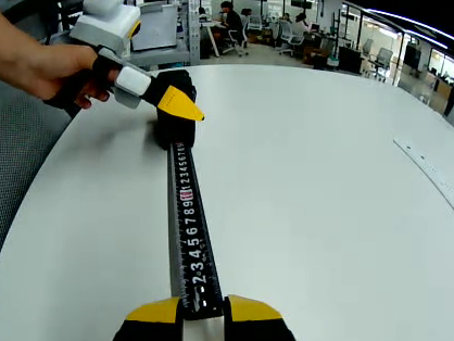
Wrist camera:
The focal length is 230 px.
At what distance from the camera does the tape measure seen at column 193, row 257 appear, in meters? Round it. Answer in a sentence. The distance from the camera to the tape measure seen at column 193, row 257 is 0.14 meters.
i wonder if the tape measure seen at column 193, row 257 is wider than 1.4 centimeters yes
